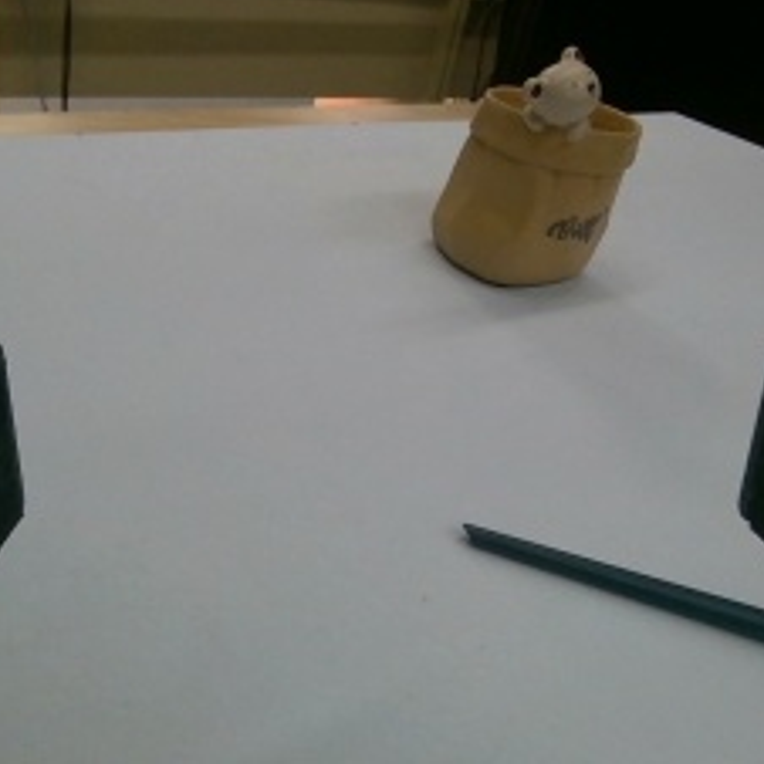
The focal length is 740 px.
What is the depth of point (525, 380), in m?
0.29
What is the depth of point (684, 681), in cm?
18.5
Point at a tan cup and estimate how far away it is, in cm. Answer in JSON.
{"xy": [525, 201], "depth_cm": 32.6}
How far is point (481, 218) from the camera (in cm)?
33.9
